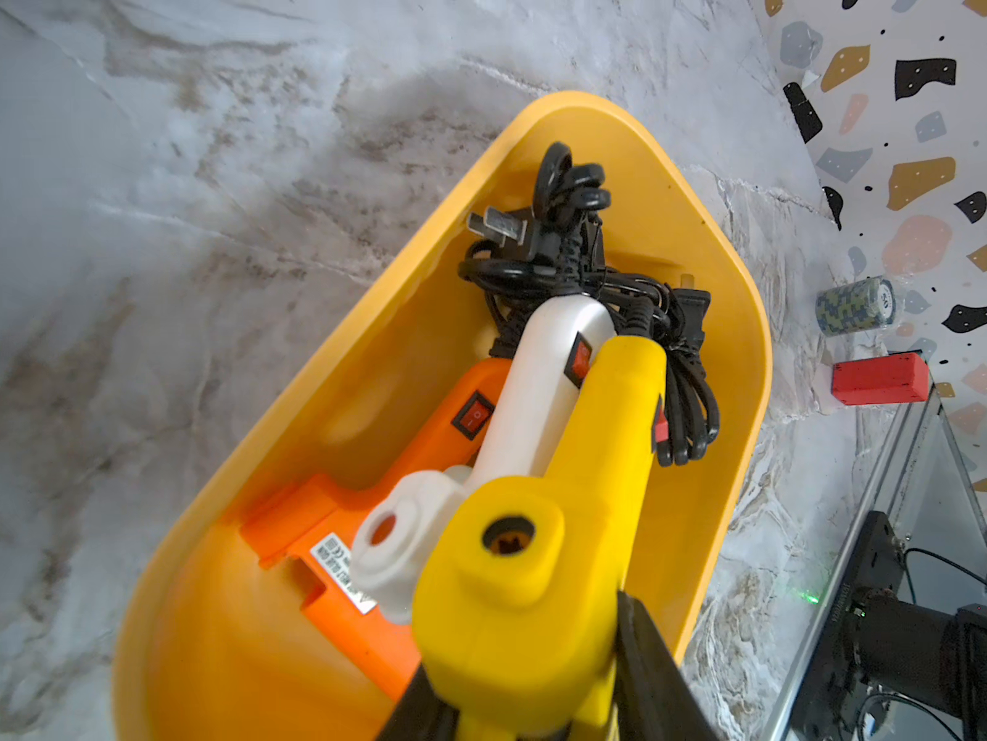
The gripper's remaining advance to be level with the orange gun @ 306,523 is 1.5 inches.
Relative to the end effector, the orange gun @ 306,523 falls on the left.
